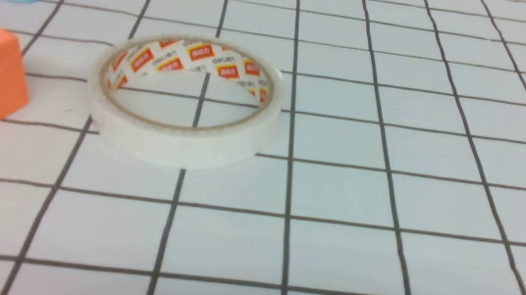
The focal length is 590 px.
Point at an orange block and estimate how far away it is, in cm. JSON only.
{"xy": [1, 72], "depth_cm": 29.3}
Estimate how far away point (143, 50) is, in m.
0.346
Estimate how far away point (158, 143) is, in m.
0.293
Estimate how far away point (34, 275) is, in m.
0.241
